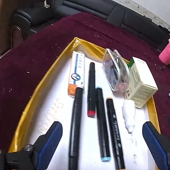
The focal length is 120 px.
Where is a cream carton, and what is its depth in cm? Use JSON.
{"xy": [142, 82], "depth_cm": 22.3}
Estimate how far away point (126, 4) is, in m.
1.358
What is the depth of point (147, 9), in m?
1.372
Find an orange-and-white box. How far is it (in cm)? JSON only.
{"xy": [77, 74], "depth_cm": 23.3}
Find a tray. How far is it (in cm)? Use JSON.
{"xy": [29, 115], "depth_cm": 13.0}
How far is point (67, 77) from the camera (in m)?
0.241
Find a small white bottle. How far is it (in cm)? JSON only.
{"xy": [129, 115], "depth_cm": 22.5}
